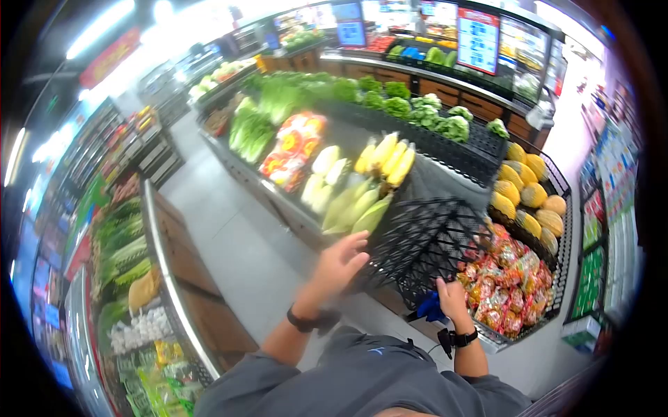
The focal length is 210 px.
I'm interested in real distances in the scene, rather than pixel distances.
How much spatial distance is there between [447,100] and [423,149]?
6.072 ft

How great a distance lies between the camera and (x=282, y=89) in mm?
1285

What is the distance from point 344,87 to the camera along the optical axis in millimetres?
1315

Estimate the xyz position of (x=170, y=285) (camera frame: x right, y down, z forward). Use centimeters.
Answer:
(-105.3, 59.0, 104.3)

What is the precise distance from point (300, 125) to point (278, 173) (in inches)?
12.70

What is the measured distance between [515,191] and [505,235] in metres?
0.31

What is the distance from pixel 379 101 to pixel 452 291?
3.756 feet

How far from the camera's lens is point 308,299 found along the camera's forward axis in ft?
1.15

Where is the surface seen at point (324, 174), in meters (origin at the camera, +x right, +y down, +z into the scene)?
(-0.017, -0.121, 1.098)

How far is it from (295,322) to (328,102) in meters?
1.29

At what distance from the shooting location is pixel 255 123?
4.201 ft

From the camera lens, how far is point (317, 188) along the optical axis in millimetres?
1034

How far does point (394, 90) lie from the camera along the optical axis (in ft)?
4.40

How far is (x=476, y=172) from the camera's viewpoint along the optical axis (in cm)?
79.2

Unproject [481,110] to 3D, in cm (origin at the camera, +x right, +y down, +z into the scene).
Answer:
(173.2, -97.9, 178.9)

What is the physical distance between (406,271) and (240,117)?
1.49m

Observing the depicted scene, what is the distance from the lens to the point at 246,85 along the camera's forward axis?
198.0 centimetres

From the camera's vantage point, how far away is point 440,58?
6.063 feet
